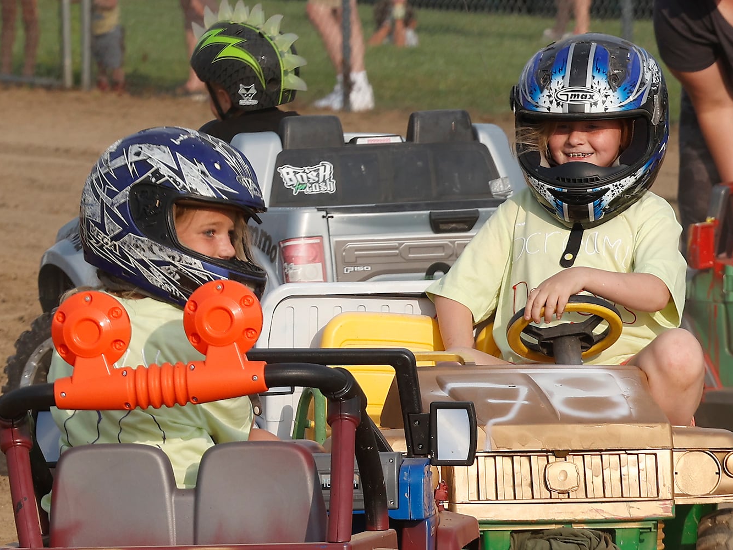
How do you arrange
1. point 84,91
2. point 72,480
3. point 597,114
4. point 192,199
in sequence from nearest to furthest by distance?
point 72,480
point 192,199
point 597,114
point 84,91

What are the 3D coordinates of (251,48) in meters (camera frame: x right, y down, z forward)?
(-0.64, -1.27, 13.54)

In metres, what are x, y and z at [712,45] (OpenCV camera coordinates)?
(2.00, -1.32, 14.01)

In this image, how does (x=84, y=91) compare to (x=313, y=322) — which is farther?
(x=84, y=91)

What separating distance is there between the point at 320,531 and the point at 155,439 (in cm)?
97

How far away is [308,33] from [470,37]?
3.00 m

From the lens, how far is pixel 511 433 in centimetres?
650

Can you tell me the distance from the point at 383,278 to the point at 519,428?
499 centimetres

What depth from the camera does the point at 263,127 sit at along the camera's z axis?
1355 cm

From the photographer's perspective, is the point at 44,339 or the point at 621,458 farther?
the point at 44,339

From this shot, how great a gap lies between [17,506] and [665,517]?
2172mm

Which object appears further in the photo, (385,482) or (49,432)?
(49,432)

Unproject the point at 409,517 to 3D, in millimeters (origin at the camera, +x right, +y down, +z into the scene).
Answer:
(96, 538, 5386)

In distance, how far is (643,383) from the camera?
7080 mm

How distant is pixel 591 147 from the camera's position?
8588mm

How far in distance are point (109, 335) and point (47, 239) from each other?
16113mm

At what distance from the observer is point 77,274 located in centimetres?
1138

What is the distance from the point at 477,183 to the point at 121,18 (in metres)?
24.2

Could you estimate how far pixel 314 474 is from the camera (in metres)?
5.02

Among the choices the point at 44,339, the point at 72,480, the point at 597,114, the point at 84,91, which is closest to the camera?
the point at 72,480

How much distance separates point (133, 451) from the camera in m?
5.10

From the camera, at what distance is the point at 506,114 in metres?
29.6

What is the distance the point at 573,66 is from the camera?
841 cm
